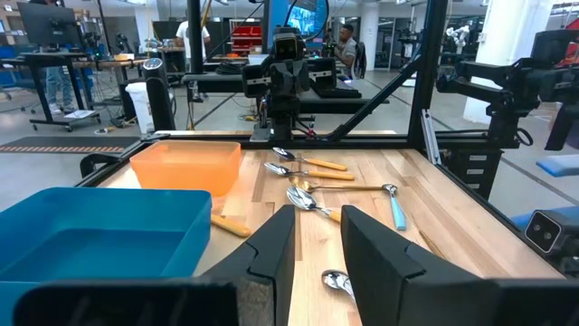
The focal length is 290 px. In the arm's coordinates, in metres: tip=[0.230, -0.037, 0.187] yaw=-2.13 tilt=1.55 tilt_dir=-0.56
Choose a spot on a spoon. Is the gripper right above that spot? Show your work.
Spoon: pixel (302, 199)
Spot straight below the gripper: below the image
Offset right in the image ≈ 0.012 m
Offset up in the image ≈ 0.353 m
Image right, in the arm's axes = (cos(yaw), sin(yaw)) = (cos(-2.13), sin(-2.13)) = (-0.531, -0.848)
Image up, in the arm's axes = (-sin(yaw), cos(yaw)) = (0.848, -0.531)
Move = offset right * image right + offset up * image up = 0.012 * (-0.531, -0.848) + 0.353 * (0.848, -0.531) = (0.293, -0.198) m
New position = tip + move = (0.230, -0.037) + (0.293, -0.198) = (0.523, -0.235) m
Distance to move = sqrt(0.293^2 + (-0.198)^2) = 0.354 m
Lined up (within 0.02 m)? 0.354 >= 0.02, so no
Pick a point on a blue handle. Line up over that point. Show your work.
Blue handle: pixel (396, 211)
Spot straight below the gripper: below the image
Offset right in the image ≈ 0.167 m
Offset up in the image ≈ 0.330 m
Image right, in the arm's axes = (cos(yaw), sin(yaw)) = (cos(-2.13), sin(-2.13)) = (-0.531, -0.848)
Image up, in the arm's axes = (-sin(yaw), cos(yaw)) = (0.848, -0.531)
Move = offset right * image right + offset up * image up = 0.167 * (-0.531, -0.848) + 0.330 * (0.848, -0.531) = (0.191, -0.317) m
New position = tip + move = (0.230, -0.037) + (0.191, -0.317) = (0.421, -0.354) m
Distance to move = sqrt(0.191^2 + (-0.317)^2) = 0.370 m
Lined up already (within 0.02 m)? 0.370 >= 0.02, so no
